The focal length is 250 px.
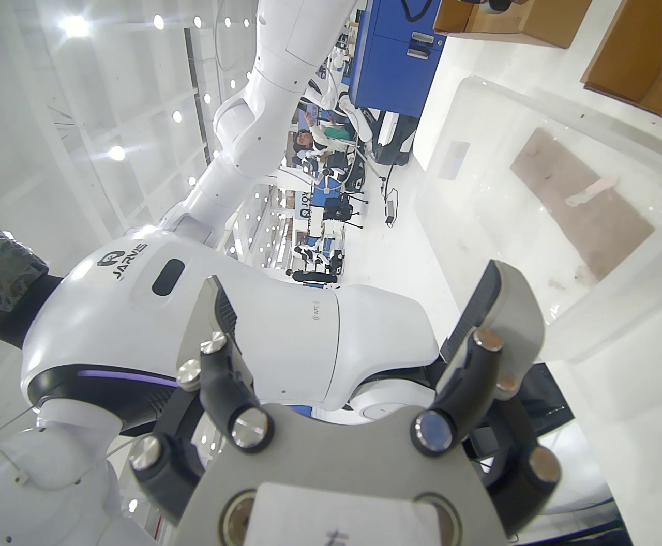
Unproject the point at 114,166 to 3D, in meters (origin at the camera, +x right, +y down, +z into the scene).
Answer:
(-3.002, -1.267, 3.057)

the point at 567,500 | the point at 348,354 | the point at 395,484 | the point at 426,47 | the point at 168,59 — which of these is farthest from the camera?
the point at 168,59

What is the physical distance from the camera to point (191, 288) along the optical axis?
0.353 metres

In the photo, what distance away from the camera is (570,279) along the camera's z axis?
0.822ft

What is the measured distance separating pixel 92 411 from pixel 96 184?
3962mm

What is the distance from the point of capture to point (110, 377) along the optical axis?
26.7cm

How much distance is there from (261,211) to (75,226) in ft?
10.126

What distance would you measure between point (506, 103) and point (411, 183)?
1.994 metres

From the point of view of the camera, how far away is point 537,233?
0.293 m

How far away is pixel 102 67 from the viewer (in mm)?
2589

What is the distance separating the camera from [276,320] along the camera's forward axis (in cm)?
40.0

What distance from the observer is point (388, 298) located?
49.2cm

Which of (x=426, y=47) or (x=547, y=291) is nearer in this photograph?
(x=547, y=291)

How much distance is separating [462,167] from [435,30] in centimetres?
32.5

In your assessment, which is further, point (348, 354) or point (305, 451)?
point (348, 354)

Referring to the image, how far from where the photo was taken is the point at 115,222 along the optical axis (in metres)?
3.212

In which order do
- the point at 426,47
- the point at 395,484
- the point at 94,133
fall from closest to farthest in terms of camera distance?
the point at 395,484
the point at 426,47
the point at 94,133

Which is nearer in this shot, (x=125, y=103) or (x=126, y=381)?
(x=126, y=381)

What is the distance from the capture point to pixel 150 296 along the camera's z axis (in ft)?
1.025

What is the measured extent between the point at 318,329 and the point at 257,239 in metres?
4.890

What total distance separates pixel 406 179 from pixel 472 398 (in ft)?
8.175

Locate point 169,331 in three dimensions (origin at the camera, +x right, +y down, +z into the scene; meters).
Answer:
(-0.218, 0.090, 0.305)

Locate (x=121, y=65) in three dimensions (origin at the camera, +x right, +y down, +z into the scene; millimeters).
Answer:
(-2792, -2487, 2807)
